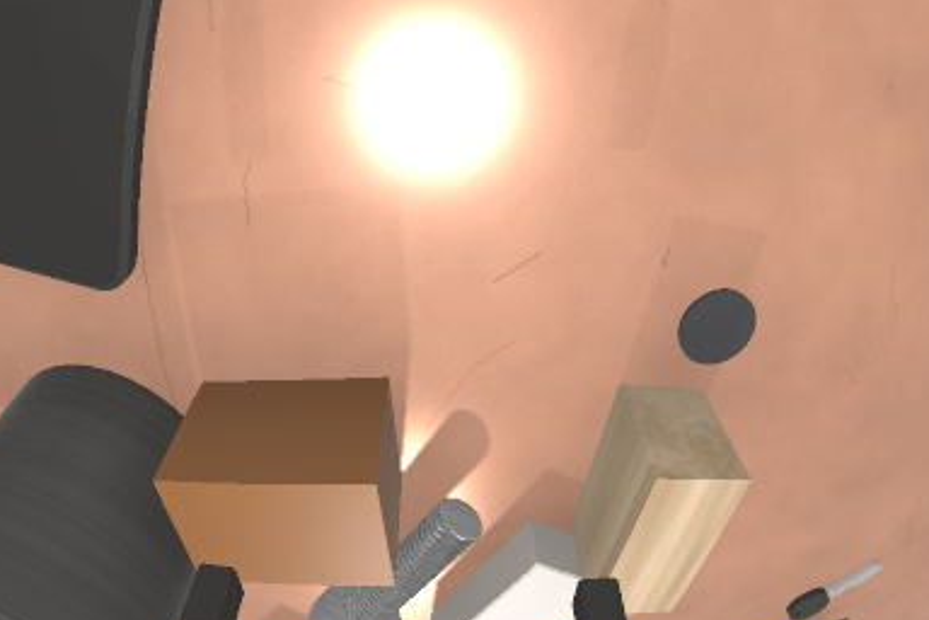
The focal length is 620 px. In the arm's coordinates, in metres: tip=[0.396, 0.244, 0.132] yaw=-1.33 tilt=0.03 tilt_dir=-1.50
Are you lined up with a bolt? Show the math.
Bolt: at (366, 611)
Spot straight below the gripper: (413, 416)
Error right in the image ≈ -0.017 m
Error up in the image ≈ -0.069 m
Image right, in the arm's axes = (cos(yaw), sin(yaw)) = (cos(-1.33), sin(-1.33)) = (0.238, -0.971)
Image up, in the arm's axes = (-sin(yaw), cos(yaw)) = (0.971, 0.238)
Move = error right × image right + error up × image up = -0.017 × (0.238, -0.971) + (-0.069) × (0.971, 0.238) = (-0.071, 0.000) m
Goal = tip + move = (0.396, 0.244) + (-0.071, 0.000) = (0.325, 0.244) m
Distance to move = √((-0.071)² + 0.000²) = 0.071 m
Lined up (within 0.02 m)? 0.071 ≥ 0.02, so no
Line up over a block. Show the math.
Block: at (289, 480)
Spot straight below the gripper: (413, 416)
Error right in the image ≈ -0.027 m
Error up in the image ≈ 0.013 m (measured parallel to the ground, though from here the point appears below the landing spot)
Image right, in the arm's axes = (cos(yaw), sin(yaw)) = (cos(-1.33), sin(-1.33)) = (0.238, -0.971)
Image up, in the arm's axes = (-sin(yaw), cos(yaw)) = (0.971, 0.238)
Move = error right × image right + error up × image up = -0.027 × (0.238, -0.971) + 0.013 × (0.971, 0.238) = (0.006, 0.029) m
Goal = tip + move = (0.396, 0.244) + (0.006, 0.029) = (0.402, 0.273) m
Distance to move = √(0.006² + 0.029²) = 0.030 m
Lined up before the move (within 0.02 m)? 0.030 ≥ 0.02, so no
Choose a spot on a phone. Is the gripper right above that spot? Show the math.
Phone: at (49, 47)
Spot straight below the gripper: (413, 416)
Error right in the image ≈ -0.084 m
Error up in the image ≈ 0.107 m
Image right, in the arm's axes = (cos(yaw), sin(yaw)) = (cos(-1.33), sin(-1.33)) = (0.238, -0.971)
Image up, in the arm's axes = (-sin(yaw), cos(yaw)) = (0.971, 0.238)
Move = error right × image right + error up × image up = -0.084 × (0.238, -0.971) + 0.107 × (0.971, 0.238) = (0.084, 0.107) m
Goal = tip + move = (0.396, 0.244) + (0.084, 0.107) = (0.480, 0.351) m
Distance to move = √(0.084² + 0.107²) = 0.136 m
Lined up (within 0.02 m)? 0.136 ≥ 0.02, so no
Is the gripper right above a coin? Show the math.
Coin: at (717, 325)
Spot straight below the gripper: (413, 416)
Error right in the image ≈ 0.084 m
Error up in the image ≈ 0.030 m
Image right, in the arm's axes = (cos(yaw), sin(yaw)) = (cos(-1.33), sin(-1.33)) = (0.238, -0.971)
Image up, in the arm's axes = (-sin(yaw), cos(yaw)) = (0.971, 0.238)
Move = error right × image right + error up × image up = 0.084 × (0.238, -0.971) + 0.030 × (0.971, 0.238) = (0.049, -0.074) m
Goal = tip + move = (0.396, 0.244) + (0.049, -0.074) = (0.445, 0.170) m
Distance to move = √(0.049² + (-0.074)²) = 0.089 m
Lined up (within 0.02 m)? 0.089 ≥ 0.02, so no
